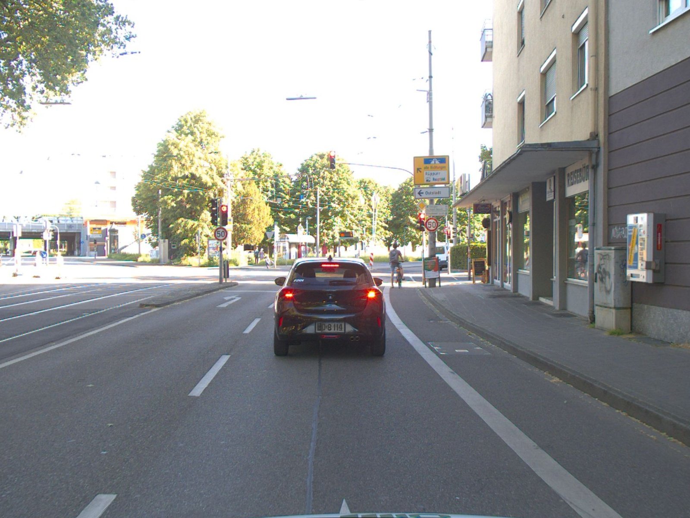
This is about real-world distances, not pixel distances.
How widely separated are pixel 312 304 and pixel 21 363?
13.3 ft

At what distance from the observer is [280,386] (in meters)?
8.52

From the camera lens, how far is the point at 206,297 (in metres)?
23.6

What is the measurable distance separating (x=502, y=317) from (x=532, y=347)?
4.57m

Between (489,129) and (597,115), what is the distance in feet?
55.3

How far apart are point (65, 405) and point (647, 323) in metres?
8.76

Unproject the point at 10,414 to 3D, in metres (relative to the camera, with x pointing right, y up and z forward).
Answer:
(-3.16, -1.40, 6.65)

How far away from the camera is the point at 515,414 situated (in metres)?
6.85

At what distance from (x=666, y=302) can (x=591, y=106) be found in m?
4.23

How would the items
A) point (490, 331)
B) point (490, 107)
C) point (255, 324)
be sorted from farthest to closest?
point (490, 107) > point (255, 324) > point (490, 331)

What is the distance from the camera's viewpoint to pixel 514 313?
16035 mm

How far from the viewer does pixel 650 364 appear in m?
8.63

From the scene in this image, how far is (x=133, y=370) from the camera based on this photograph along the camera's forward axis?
9.16 metres

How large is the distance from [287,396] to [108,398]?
6.20ft

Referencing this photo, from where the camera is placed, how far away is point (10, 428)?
6180 mm

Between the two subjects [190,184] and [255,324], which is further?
[190,184]

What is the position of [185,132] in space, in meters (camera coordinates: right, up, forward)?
(-16.23, 12.24, 71.03)

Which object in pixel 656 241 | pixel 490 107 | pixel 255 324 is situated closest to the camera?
pixel 656 241

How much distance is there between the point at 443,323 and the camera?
52.3 ft

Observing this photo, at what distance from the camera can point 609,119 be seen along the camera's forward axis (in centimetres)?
1251

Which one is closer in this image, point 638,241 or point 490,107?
point 638,241

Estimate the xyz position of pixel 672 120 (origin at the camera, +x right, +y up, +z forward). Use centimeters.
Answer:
(494, 199, 1039)

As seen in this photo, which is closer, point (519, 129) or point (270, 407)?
point (270, 407)
